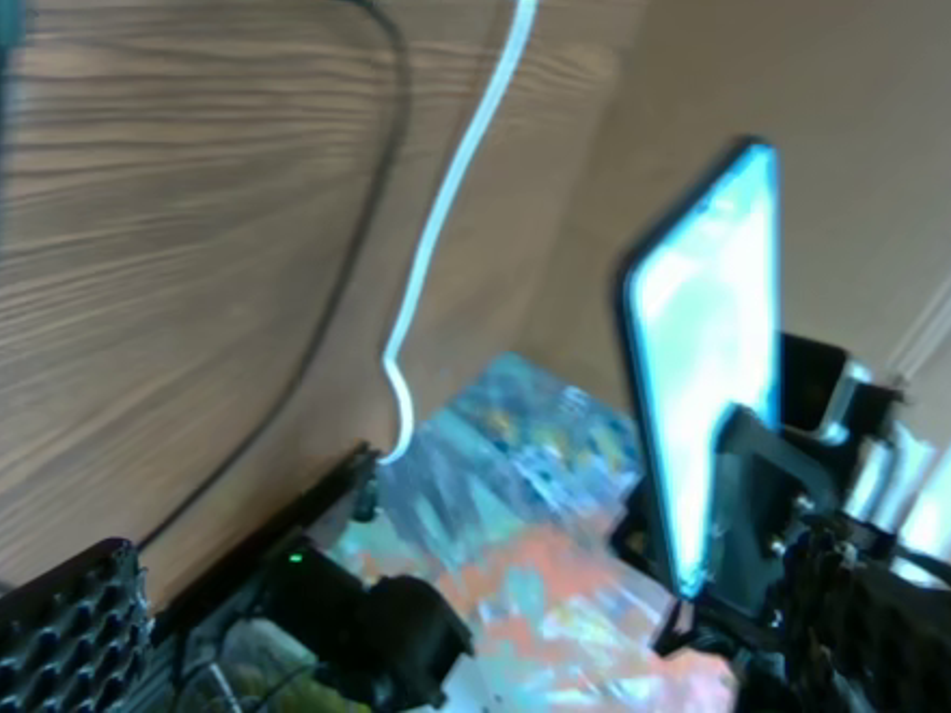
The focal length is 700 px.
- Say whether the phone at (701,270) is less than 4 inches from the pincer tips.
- No.
